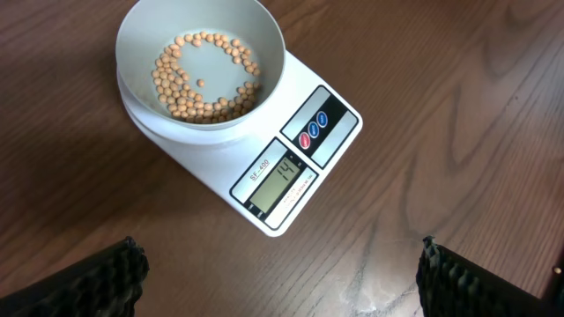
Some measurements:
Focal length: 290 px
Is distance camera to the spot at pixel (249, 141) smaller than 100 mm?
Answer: no
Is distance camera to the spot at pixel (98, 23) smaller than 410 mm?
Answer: yes
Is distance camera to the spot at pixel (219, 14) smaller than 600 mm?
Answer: yes
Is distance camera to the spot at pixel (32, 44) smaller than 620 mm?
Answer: yes
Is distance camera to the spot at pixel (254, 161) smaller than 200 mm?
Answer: no
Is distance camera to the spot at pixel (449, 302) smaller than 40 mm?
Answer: no
